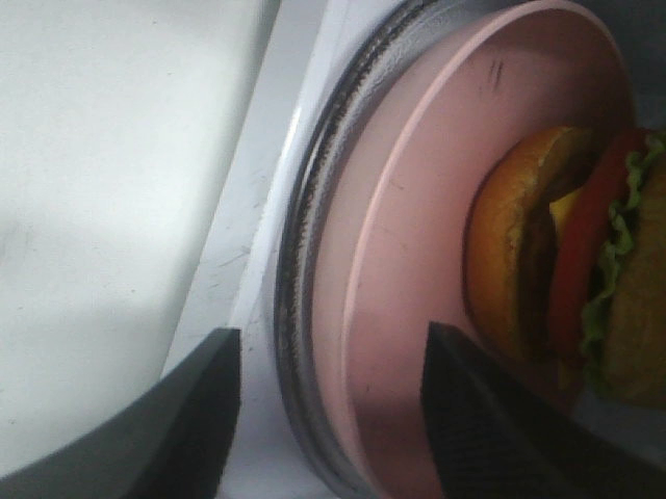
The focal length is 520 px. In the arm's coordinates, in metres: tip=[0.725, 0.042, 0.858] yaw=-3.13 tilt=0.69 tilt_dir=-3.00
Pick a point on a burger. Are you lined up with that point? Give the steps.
Burger: pixel (565, 243)
Spot straight below the gripper: (212, 287)
Error right in the picture ≈ 0.108 m
Error up in the picture ≈ 0.009 m
Picture right, in the arm's axes = (cos(yaw), sin(yaw)) = (cos(-3.13), sin(-3.13)) = (-1.000, -0.012)
Picture up, in the arm's axes = (-sin(yaw), cos(yaw)) = (0.012, -1.000)
Move = error right × picture right + error up × picture up = 0.108 × (-1.000, -0.012) + 0.009 × (0.012, -1.000) = (-0.108, -0.010) m
New position = tip + move = (0.725, 0.042) + (-0.108, -0.010) = (0.617, 0.032) m
Distance to move = √((-0.108)² + (-0.010)²) = 0.108 m
Lined up (within 0.02 m)? 0.108 ≥ 0.02, so no
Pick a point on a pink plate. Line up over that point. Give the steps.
Pink plate: pixel (535, 67)
Spot straight below the gripper: (212, 287)
Error right in the picture ≈ 0.132 m
Error up in the picture ≈ 0.069 m
Picture right, in the arm's axes = (cos(yaw), sin(yaw)) = (cos(-3.13), sin(-3.13)) = (-1.000, -0.012)
Picture up, in the arm's axes = (-sin(yaw), cos(yaw)) = (0.012, -1.000)
Move = error right × picture right + error up × picture up = 0.132 × (-1.000, -0.012) + 0.069 × (0.012, -1.000) = (-0.131, -0.071) m
New position = tip + move = (0.725, 0.042) + (-0.131, -0.071) = (0.594, -0.029) m
Distance to move = √((-0.131)² + (-0.071)²) = 0.149 m
Lined up before the move (within 0.02 m)? 0.149 ≥ 0.02, so no
